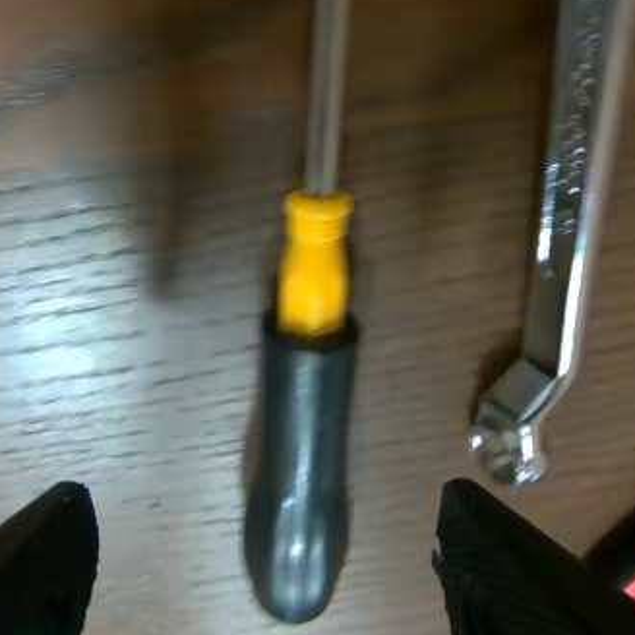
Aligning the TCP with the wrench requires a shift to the right.
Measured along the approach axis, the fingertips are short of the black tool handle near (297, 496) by 24 mm.
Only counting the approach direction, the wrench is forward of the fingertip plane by 29 mm.
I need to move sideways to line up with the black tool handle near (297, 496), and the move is 8 mm right.
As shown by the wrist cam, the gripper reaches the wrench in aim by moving up.
